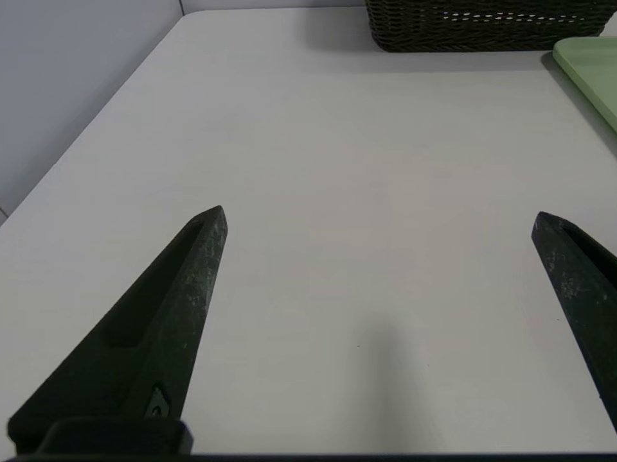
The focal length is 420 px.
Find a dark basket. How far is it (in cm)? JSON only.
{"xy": [414, 24], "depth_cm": 40.9}
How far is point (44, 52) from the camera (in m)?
0.320
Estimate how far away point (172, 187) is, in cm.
28.8
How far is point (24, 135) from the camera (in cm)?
30.3
